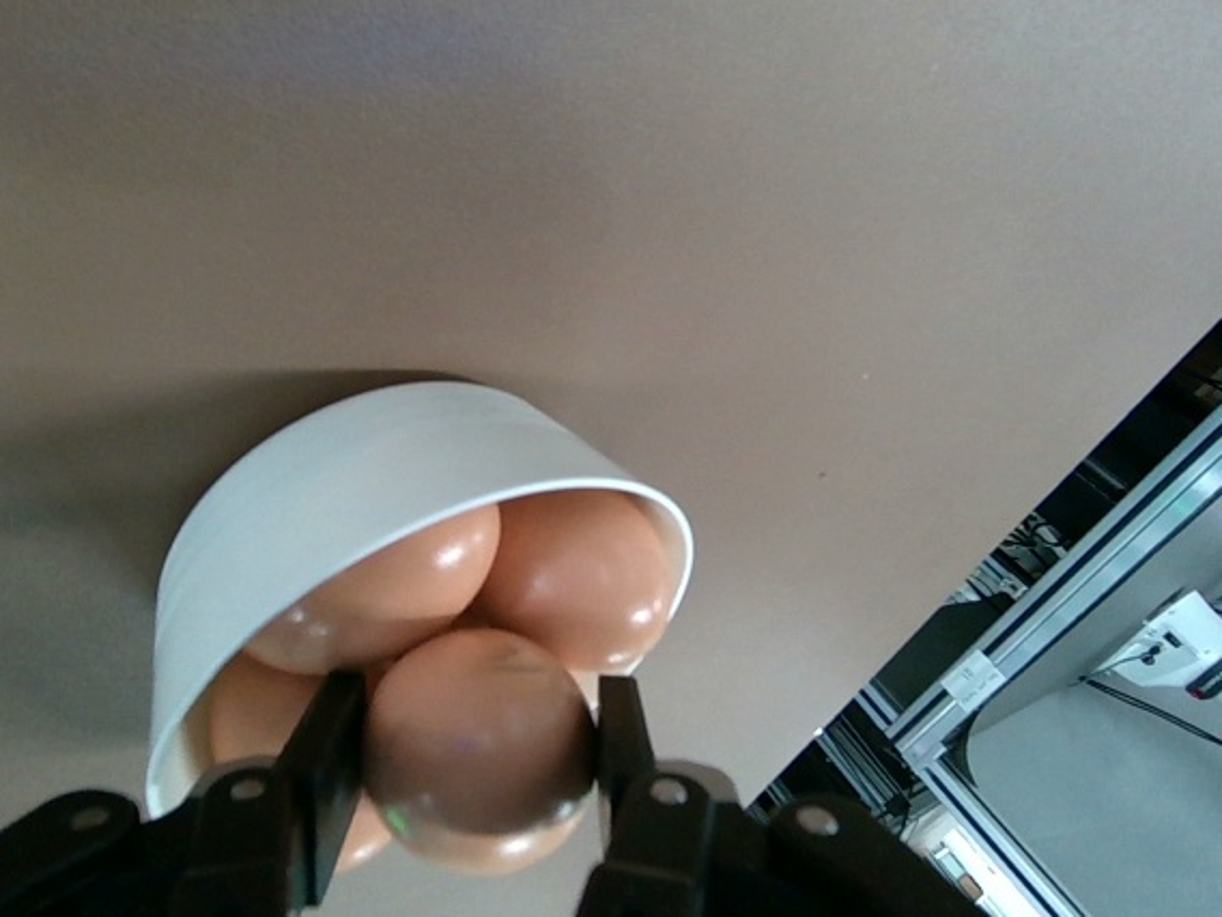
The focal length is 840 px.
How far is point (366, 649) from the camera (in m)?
0.150
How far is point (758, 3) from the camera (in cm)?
15.7
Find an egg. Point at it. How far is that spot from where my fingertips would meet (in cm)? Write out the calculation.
Where the fingertips would meet: pixel (484, 719), depth ≈ 16.4 cm
Egg: pixel (482, 748), depth ≈ 13.4 cm
Forward = object depth − fingertip depth = 13.4 − 16.4 = -3.0 cm
Right of the fingertips ≈ 0.2 cm
Down from the fingertips ≈ -0.6 cm
Distance = √(forward² + right² + down²) = √((-3.0)² + 0.2² + (-0.6)²) = 3.1 cm
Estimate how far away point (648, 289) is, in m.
0.194
